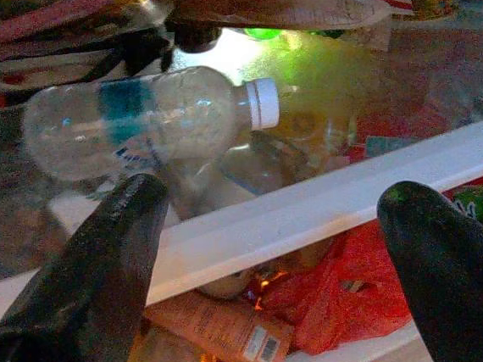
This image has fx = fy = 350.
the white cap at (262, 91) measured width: 0.015 meters.
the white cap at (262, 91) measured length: 0.024 meters.
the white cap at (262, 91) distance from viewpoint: 0.175 meters.
